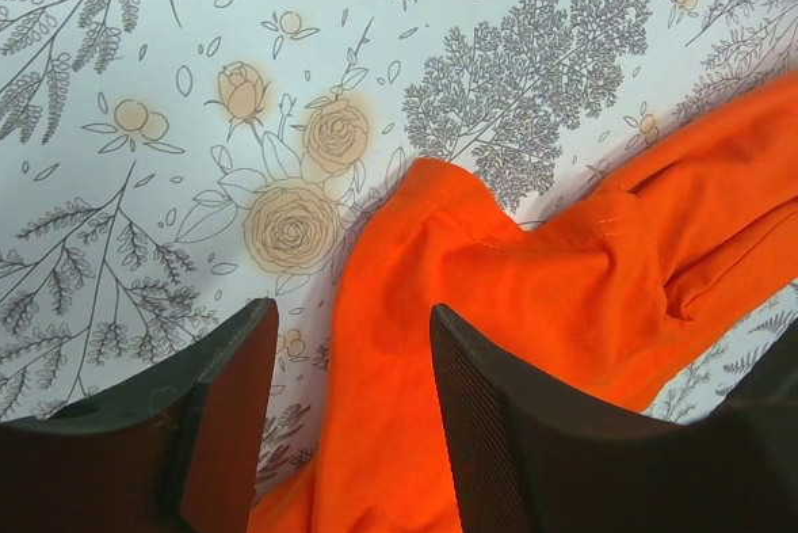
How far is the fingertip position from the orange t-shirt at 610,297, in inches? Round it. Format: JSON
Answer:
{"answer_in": 6}
